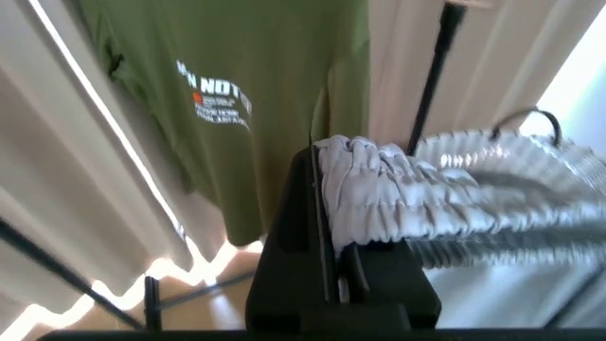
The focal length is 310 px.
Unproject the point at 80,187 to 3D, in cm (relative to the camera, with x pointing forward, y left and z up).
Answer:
(70.9, 50.7, -4.0)

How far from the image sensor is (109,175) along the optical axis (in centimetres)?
68.6

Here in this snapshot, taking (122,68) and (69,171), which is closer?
(122,68)

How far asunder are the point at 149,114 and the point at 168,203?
0.261m

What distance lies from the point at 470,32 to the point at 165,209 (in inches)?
35.05

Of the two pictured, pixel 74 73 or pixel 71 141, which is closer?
pixel 74 73

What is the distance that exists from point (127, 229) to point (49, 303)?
334 millimetres

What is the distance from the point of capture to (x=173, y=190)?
0.758 meters

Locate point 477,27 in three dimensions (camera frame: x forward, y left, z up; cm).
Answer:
(77.5, -44.0, 35.5)

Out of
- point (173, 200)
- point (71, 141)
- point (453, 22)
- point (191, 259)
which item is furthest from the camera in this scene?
point (191, 259)

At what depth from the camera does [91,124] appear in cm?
57.4

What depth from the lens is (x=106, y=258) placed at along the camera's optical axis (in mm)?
867

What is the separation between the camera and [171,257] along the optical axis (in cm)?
94.9

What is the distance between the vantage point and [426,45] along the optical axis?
756 mm

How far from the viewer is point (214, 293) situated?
3.230 ft

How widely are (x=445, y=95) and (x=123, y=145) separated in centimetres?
83.6

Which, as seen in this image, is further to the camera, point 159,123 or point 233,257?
point 233,257

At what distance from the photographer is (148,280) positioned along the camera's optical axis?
3.297 feet

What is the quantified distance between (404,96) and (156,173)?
0.659 meters

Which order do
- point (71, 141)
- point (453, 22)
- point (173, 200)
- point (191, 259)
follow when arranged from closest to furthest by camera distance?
point (453, 22) → point (71, 141) → point (173, 200) → point (191, 259)

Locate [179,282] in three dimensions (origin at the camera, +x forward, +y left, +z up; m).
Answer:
(1.009, 0.398, -0.369)

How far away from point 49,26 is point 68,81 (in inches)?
3.63

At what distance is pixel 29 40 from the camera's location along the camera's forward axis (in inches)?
17.96
